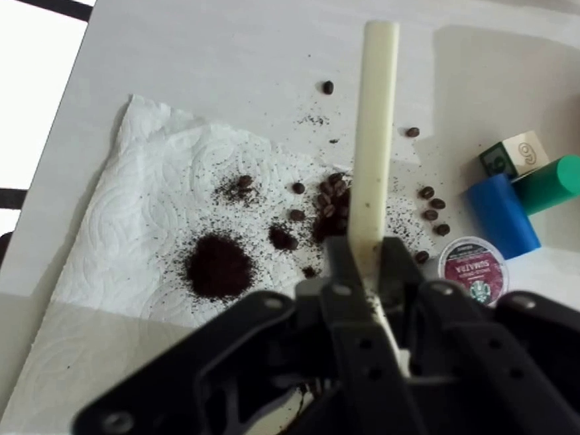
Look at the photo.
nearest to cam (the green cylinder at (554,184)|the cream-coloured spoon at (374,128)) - The cream-coloured spoon.
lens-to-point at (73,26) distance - 1.214 meters.
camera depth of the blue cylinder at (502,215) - 0.355 meters.
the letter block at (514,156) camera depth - 0.364 meters.
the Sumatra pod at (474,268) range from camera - 0.315 meters.
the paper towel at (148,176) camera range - 0.331 meters.
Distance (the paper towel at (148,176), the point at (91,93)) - 0.073 meters.
